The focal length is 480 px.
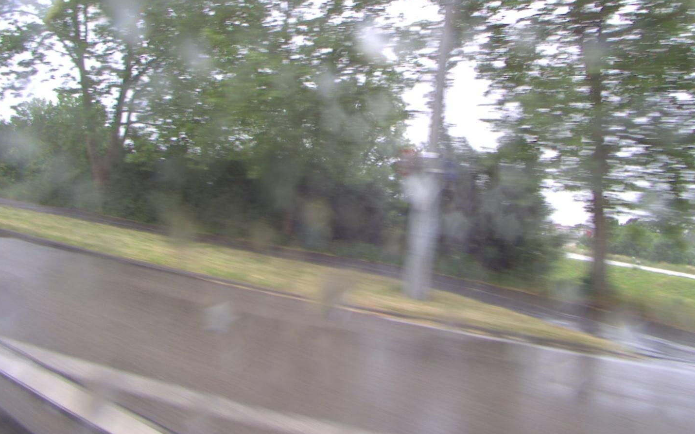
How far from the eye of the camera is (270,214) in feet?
63.4

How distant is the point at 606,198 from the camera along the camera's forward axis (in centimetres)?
1375

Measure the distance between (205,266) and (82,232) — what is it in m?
5.90

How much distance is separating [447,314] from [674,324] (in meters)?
6.99

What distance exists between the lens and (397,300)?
10.1 m

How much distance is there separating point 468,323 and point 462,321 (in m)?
0.12

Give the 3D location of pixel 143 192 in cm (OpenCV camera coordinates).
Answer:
(-950, -107, 2266)

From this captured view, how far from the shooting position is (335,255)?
58.6ft

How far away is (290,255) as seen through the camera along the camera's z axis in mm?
16550

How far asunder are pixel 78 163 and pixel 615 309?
86.8 feet

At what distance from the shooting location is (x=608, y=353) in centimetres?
841

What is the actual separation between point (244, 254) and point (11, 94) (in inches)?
680

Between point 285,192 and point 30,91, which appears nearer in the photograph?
point 285,192

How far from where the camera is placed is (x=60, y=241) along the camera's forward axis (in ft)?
40.1

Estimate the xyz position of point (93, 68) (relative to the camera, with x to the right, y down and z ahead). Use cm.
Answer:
(-1010, -571, 1946)

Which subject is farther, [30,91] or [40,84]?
[30,91]

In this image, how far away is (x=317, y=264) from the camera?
1470cm

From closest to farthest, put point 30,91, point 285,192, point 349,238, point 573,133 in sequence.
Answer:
point 573,133 < point 285,192 < point 349,238 < point 30,91

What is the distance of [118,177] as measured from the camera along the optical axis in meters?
23.8

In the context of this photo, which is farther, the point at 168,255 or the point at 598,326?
the point at 168,255

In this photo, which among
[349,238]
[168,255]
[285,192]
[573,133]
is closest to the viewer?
[573,133]

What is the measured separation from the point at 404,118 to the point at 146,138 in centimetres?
1238

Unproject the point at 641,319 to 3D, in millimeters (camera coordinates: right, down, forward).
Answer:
(7662, 2573, 12237)
